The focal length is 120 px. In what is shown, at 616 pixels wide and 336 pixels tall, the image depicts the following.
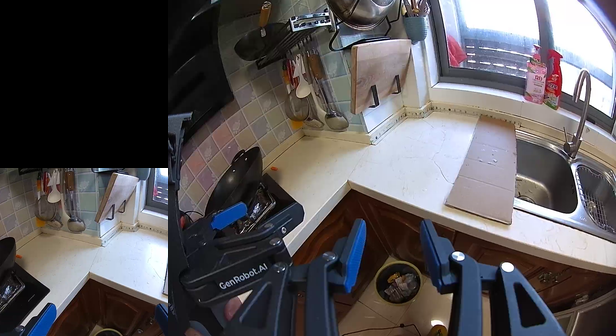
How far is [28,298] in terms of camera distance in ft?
1.27

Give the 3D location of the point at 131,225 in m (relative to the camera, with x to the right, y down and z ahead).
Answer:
(0.305, -0.183, 0.715)

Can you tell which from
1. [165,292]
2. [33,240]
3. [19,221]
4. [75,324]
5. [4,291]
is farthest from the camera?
[33,240]

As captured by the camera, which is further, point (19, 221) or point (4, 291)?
point (19, 221)

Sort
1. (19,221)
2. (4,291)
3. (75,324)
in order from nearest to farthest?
(4,291)
(75,324)
(19,221)

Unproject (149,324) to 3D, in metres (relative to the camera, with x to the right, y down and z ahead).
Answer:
(0.310, 0.348, 0.426)

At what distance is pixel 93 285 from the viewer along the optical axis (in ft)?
1.74

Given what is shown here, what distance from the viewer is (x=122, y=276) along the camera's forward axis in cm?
42.9

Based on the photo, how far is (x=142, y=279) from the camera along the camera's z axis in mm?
401

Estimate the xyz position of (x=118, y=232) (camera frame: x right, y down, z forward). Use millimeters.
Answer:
(212, -128, 720)

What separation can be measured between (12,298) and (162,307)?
19.66 inches

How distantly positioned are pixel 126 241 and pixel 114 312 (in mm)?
406

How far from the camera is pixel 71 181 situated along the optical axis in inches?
18.93

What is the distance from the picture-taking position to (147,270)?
1.428 feet

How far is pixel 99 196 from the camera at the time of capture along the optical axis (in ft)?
1.57

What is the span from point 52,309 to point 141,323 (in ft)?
1.88

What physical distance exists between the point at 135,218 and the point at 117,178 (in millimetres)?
446

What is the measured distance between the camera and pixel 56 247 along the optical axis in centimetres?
66.0

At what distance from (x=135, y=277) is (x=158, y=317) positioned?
36.0 centimetres

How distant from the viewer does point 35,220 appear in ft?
2.62

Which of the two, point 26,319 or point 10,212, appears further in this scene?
point 10,212

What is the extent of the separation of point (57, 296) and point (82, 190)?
0.47 m

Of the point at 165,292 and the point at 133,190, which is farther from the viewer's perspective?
the point at 133,190
